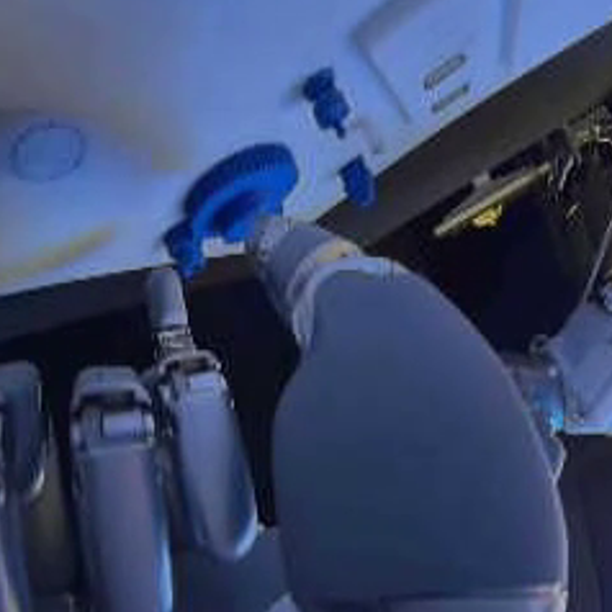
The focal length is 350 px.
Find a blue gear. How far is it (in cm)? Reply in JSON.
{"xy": [250, 181], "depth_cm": 15.4}
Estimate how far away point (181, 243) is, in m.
0.184
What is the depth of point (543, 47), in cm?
14.9
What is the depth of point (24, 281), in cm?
14.6
